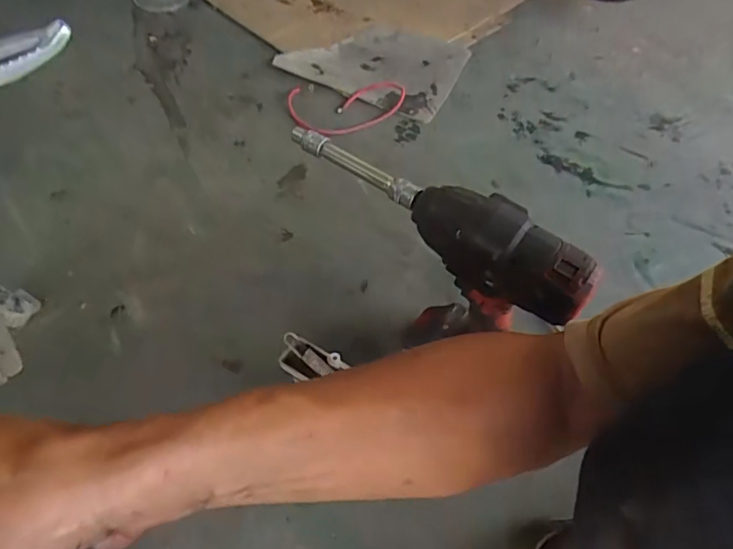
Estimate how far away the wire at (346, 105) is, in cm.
88.7
